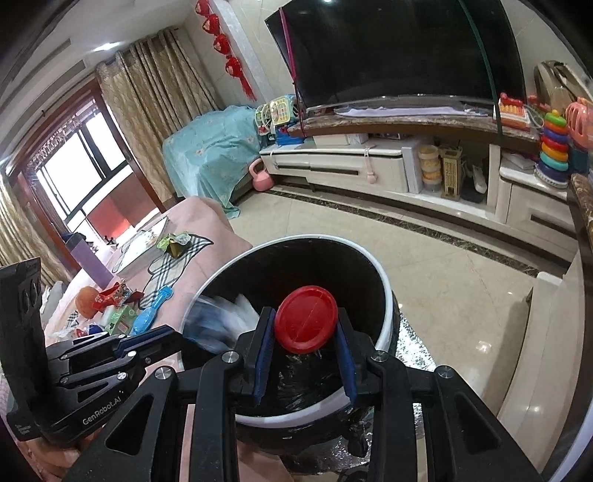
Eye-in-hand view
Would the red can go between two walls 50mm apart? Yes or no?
yes

